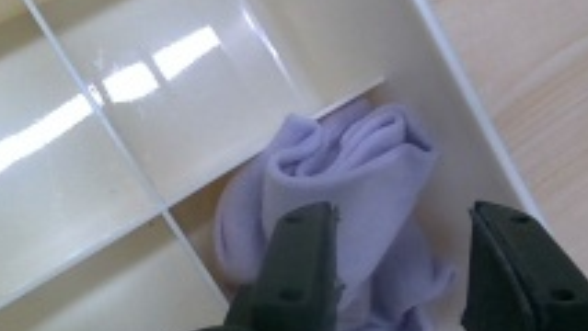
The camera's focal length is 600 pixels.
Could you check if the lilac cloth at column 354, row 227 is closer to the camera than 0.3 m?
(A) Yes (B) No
A
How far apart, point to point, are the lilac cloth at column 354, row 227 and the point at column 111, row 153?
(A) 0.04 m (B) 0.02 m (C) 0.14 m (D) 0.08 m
D
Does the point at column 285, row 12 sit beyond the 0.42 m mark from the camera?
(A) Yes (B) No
B
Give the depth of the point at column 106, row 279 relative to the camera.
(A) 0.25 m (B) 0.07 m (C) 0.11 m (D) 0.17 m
D
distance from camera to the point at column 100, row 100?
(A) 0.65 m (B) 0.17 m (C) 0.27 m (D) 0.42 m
B
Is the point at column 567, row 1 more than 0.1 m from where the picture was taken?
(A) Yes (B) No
A
